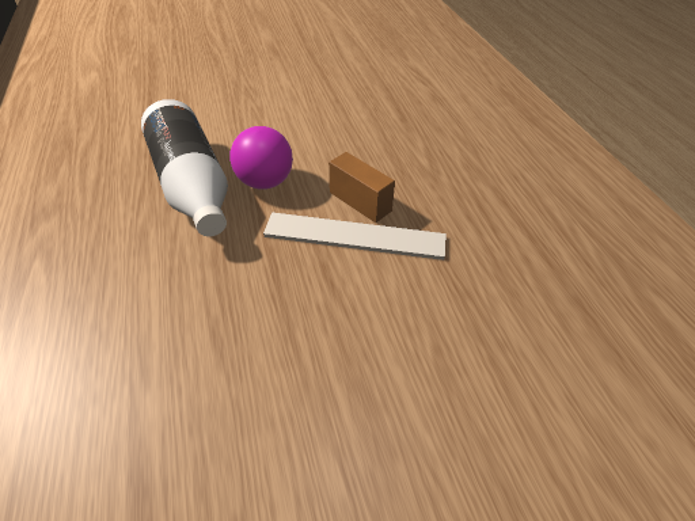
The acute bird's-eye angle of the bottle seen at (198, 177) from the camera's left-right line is 64°.
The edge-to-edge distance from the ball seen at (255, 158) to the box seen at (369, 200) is 4.5 cm.
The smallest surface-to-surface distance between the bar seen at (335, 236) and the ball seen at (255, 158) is 3.2 cm.
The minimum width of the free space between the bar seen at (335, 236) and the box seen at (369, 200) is 0.8 cm.
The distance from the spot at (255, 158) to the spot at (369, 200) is 13.1 cm.
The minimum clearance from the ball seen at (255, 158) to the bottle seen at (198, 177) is 1.2 cm.
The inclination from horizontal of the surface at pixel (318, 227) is 0°.
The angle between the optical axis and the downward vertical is 41°.
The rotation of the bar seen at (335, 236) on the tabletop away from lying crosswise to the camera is 10°.
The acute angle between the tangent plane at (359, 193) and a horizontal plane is 90°.
